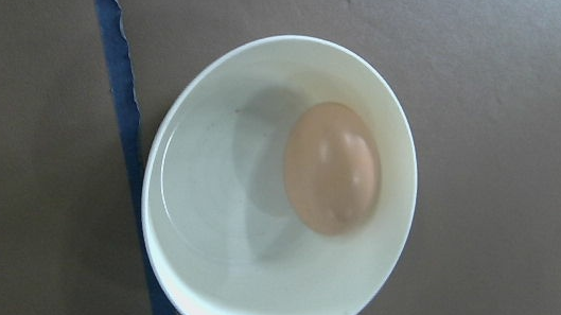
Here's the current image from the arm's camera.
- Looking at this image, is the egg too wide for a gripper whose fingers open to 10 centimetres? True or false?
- False.
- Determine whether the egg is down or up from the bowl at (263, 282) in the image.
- Up.
